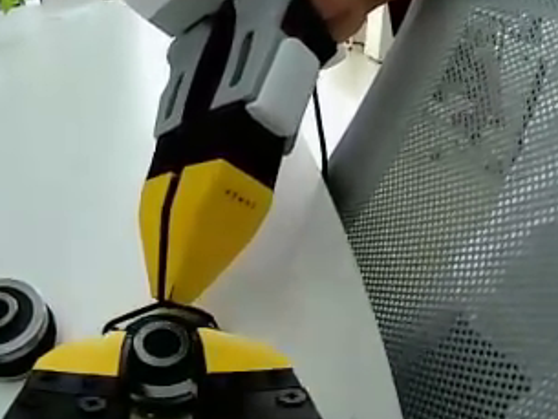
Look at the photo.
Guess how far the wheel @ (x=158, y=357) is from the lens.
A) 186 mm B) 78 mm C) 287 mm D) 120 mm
D) 120 mm

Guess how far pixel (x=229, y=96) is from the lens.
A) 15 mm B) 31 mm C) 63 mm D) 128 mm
D) 128 mm

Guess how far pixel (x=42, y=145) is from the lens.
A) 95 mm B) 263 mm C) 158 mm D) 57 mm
B) 263 mm

